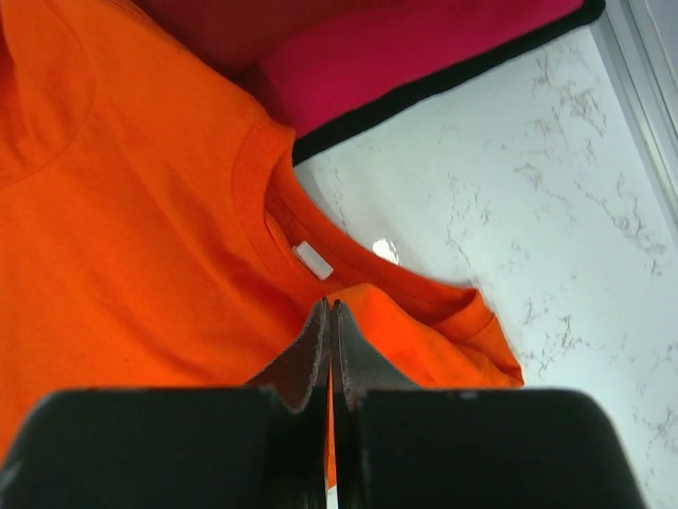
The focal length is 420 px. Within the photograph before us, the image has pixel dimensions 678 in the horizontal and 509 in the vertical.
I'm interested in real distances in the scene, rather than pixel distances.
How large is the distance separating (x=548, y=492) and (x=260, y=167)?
0.196 meters

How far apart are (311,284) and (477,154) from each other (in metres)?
0.138

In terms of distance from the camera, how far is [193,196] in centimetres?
24.9

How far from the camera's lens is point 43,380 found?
0.286m

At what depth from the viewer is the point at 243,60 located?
194mm

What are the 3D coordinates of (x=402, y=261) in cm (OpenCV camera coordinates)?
(4.4, 0.4, 28.1)

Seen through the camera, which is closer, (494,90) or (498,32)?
(498,32)

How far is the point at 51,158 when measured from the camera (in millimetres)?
260

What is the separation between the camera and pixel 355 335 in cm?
11.1

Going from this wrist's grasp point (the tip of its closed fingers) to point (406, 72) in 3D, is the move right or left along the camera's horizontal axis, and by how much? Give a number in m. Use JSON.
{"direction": "right", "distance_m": 0.038}

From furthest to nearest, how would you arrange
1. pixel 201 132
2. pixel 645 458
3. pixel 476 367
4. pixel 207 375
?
pixel 645 458 > pixel 207 375 > pixel 476 367 > pixel 201 132

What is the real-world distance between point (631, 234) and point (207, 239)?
0.284 meters

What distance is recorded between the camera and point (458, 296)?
11.09 inches

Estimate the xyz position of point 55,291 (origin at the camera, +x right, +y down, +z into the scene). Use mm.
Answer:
(-190, 24, 276)

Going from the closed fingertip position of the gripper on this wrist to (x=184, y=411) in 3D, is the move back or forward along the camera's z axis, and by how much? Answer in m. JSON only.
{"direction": "back", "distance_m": 0.116}

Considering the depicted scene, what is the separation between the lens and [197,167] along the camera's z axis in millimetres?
222

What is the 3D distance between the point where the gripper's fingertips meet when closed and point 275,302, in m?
0.128

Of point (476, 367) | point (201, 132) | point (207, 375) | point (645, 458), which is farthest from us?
point (645, 458)

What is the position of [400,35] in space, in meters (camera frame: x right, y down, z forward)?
(0.032, -0.110, 0.207)

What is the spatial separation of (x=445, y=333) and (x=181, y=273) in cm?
18.1

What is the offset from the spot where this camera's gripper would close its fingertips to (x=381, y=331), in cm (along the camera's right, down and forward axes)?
(2.8, 2.4, 9.5)

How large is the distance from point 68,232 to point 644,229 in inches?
15.28

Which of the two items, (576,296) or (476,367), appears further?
(576,296)

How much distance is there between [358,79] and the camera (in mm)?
211

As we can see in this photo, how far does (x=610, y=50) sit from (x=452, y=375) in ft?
0.758

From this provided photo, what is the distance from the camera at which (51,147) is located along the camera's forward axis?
0.258m

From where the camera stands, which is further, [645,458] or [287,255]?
[645,458]
